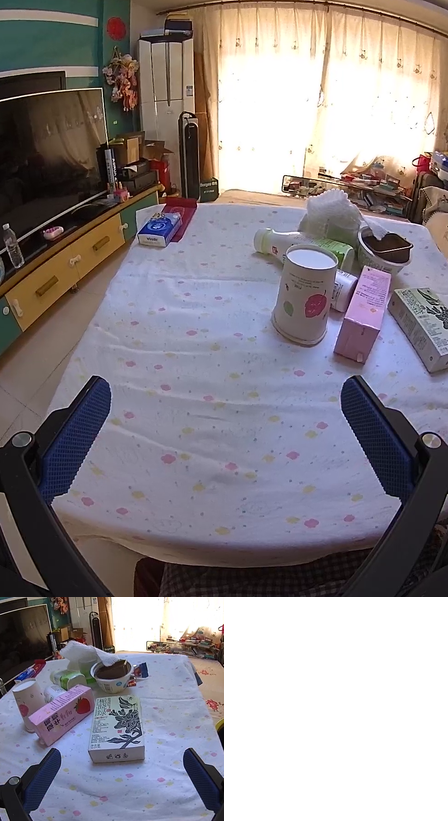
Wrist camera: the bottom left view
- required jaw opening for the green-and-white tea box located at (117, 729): 7.3 centimetres
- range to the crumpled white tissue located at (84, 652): 32.5 centimetres
